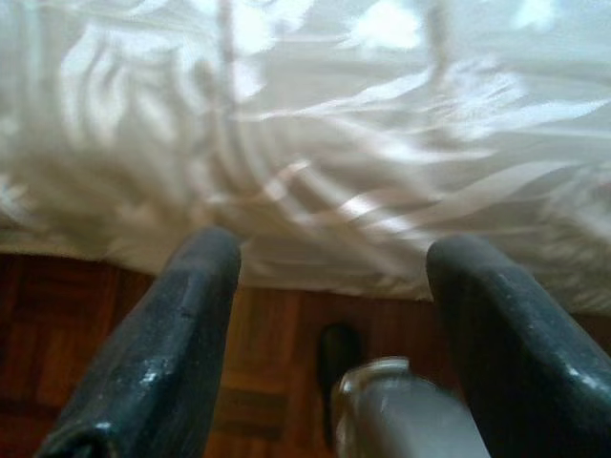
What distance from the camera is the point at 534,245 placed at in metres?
0.23

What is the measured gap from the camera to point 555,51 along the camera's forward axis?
209 millimetres

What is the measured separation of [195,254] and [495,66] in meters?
0.21

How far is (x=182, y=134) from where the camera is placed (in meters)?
0.22

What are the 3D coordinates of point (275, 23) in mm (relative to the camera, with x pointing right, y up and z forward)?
(-18, 119, 219)

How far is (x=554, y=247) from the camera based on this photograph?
0.23 metres

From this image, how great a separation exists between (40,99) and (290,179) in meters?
0.15

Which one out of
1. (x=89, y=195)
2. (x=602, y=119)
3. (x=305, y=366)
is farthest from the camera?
(x=305, y=366)

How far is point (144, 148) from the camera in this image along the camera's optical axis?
22.1 centimetres

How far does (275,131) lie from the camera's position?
21.5 centimetres

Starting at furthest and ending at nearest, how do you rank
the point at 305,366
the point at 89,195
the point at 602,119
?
the point at 305,366
the point at 89,195
the point at 602,119

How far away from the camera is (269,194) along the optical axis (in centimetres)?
22.3

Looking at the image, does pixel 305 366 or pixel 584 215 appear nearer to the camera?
pixel 584 215

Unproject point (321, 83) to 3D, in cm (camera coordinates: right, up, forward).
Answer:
(0.8, 8.2, 21.4)

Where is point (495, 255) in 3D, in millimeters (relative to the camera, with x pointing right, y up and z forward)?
(40, -6, 81)

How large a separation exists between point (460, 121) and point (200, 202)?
15.7 centimetres

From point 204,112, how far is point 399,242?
0.14 metres

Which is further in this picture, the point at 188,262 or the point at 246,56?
the point at 246,56

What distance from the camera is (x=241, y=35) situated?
0.716 feet

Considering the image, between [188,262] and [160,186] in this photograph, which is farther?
[160,186]

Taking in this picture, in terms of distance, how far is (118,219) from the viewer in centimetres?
25.0

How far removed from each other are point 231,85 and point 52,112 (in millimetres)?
105
